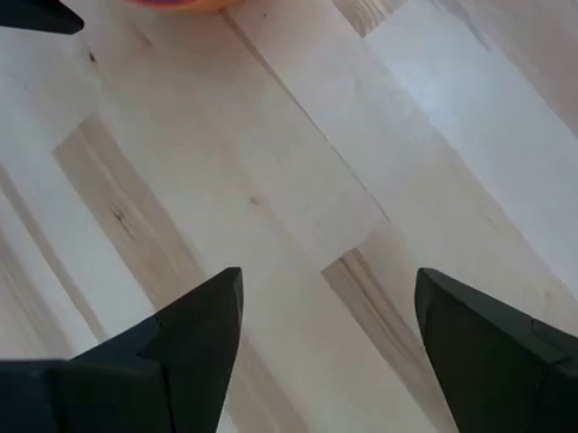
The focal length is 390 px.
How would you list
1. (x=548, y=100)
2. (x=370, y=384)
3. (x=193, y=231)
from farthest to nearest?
(x=193, y=231)
(x=370, y=384)
(x=548, y=100)

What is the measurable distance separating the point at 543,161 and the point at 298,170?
4.48 inches

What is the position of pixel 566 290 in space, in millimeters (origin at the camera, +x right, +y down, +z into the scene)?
(125, 33, 173)

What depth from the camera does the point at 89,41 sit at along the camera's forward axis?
9.08 inches

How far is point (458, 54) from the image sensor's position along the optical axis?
182 millimetres

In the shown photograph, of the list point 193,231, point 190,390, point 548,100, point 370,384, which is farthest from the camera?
point 193,231

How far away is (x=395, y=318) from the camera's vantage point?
0.191 metres

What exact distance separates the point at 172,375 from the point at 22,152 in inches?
9.60

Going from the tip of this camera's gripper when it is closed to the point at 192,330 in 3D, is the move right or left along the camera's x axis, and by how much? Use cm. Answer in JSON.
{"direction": "left", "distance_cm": 3.0}

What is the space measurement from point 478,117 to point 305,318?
0.129 meters

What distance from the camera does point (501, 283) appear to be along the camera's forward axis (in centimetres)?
17.9

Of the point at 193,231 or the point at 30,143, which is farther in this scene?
the point at 30,143

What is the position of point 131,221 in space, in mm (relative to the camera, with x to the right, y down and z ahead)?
(-90, 3, 225)

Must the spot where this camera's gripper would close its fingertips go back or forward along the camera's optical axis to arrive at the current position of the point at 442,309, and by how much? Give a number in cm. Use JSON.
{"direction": "back", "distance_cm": 2.1}

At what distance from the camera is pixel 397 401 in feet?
0.628

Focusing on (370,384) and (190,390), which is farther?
(370,384)

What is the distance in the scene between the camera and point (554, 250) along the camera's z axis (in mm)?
174

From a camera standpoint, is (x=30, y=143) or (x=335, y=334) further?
(x=30, y=143)

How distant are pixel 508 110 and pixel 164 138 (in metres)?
0.176

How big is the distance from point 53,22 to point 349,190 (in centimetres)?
15.9

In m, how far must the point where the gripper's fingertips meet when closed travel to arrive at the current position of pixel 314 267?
0.092

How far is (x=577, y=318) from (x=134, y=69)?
0.848 feet

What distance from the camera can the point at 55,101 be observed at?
0.777 ft

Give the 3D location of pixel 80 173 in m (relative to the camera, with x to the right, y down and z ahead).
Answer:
(-0.124, -0.025, 0.233)

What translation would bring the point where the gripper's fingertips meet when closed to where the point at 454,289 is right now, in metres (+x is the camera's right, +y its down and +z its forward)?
(0.026, -0.003, -0.020)

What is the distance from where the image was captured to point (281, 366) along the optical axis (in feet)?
0.674

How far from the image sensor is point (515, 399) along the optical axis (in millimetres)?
64
